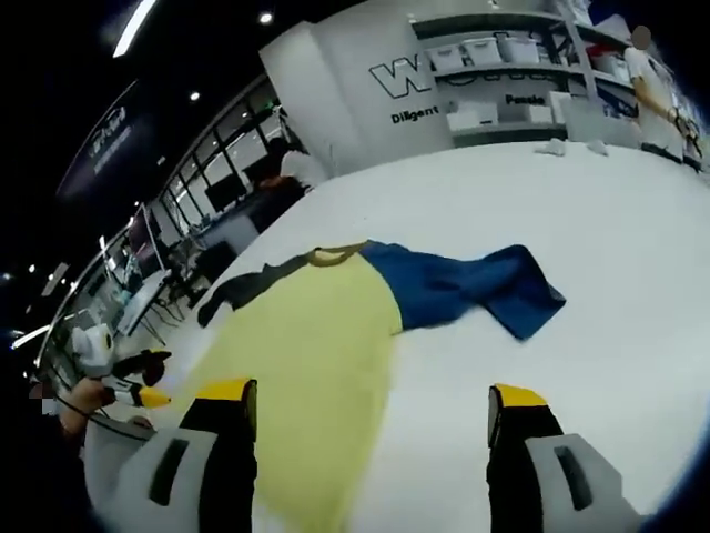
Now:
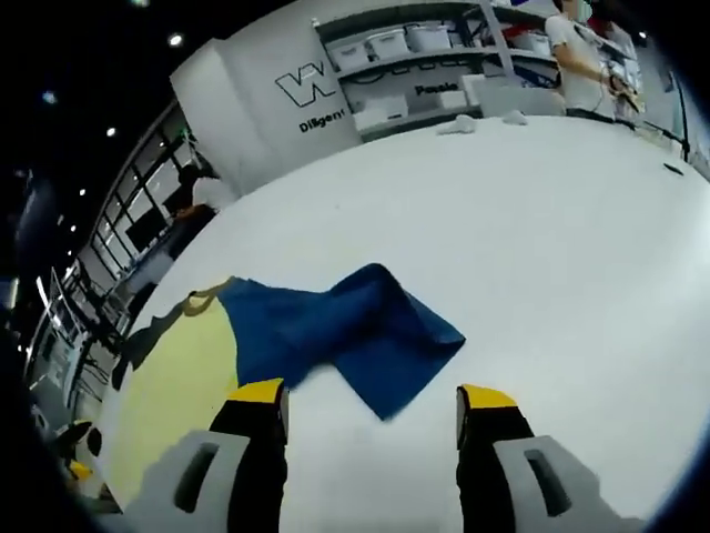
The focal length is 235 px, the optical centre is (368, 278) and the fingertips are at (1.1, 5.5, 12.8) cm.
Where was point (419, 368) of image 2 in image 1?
[537, 318]
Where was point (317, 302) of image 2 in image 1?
[469, 266]
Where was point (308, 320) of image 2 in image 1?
[465, 277]
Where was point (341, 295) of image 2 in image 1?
[492, 263]
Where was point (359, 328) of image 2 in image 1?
[504, 288]
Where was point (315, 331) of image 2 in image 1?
[474, 285]
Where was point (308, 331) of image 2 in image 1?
[468, 285]
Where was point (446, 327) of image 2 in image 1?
[554, 294]
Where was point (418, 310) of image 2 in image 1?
[542, 280]
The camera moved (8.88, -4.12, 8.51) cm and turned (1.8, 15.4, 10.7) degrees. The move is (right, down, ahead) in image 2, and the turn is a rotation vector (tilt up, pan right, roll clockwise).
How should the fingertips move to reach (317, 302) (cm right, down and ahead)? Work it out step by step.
Match in image 1: (469, 266)
Lens distortion: too large to triangulate
Depth by eye ≈ 20.2 cm
Right of the camera = (x − centre x) × depth / focal length = (317 − 368) × 20.2 / 235 = -4.4 cm
Down from the camera = (y − centre y) × depth / focal length = (302 − 278) × 20.2 / 235 = 2.1 cm
Offset = (right, down, depth) − fingertips = (-4.4, 2.1, 20.2) − (1.1, 5.5, 12.8) = (-5.5, -3.4, 7.4) cm
Between the fingers? no
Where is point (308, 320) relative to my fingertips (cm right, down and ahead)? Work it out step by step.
Match in image 1: (465, 277)
Lens distortion: too large to triangulate
Depth by eye ≈ 17.5 cm
Right of the camera ≈ -4.6 cm
Down from the camera ≈ 3.2 cm
Offset = (right, down, depth) − fingertips = (-4.6, 3.2, 17.5) − (1.1, 5.5, 12.8) = (-5.7, -2.3, 4.7) cm
Between the fingers? no
